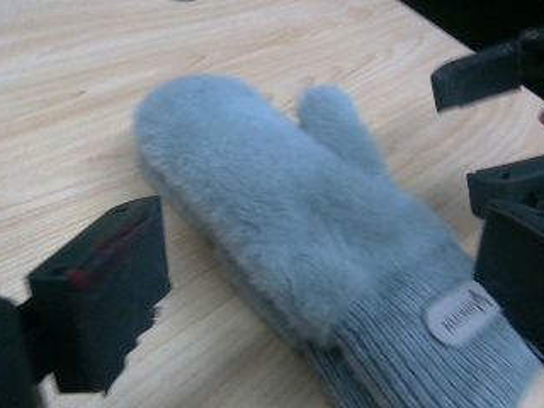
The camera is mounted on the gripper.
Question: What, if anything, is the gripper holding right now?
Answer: The gripper doesn't appear to be holding anything; its dark jaws are open around a fuzzy mitten.

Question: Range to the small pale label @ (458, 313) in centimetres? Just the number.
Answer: 14.0

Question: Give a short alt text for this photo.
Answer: Fuzzy blue-grey mitten on a wooden surface

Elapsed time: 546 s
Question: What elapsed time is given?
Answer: 546 s

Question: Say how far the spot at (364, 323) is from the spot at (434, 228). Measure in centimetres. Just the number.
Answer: 6.1

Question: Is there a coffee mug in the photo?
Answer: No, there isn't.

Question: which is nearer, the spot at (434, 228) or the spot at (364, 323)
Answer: spot at (364, 323)

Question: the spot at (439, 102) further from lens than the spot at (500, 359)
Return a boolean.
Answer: True

